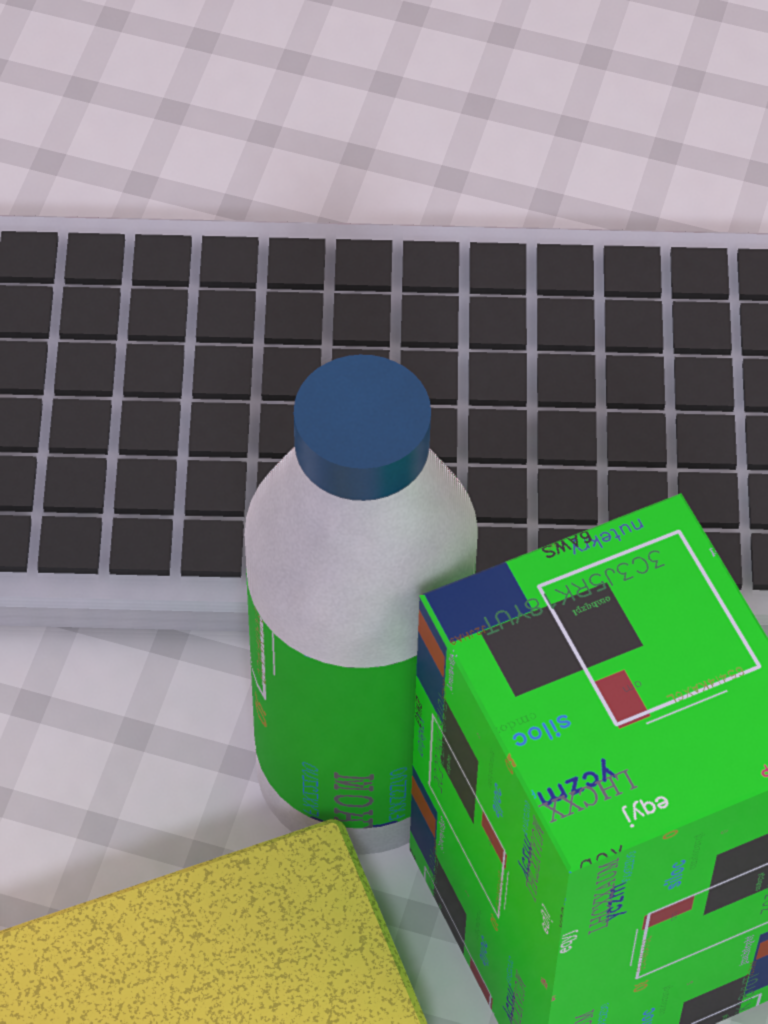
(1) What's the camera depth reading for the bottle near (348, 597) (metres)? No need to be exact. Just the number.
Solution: 0.72
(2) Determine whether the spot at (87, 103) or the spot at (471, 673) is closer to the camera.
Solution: spot at (471, 673)
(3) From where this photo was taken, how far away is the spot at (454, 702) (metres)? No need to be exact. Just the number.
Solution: 0.72
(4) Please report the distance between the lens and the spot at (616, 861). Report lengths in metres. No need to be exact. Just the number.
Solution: 0.68
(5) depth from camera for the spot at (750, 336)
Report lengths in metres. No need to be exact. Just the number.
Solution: 0.89
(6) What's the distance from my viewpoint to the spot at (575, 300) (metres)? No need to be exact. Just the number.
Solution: 0.89
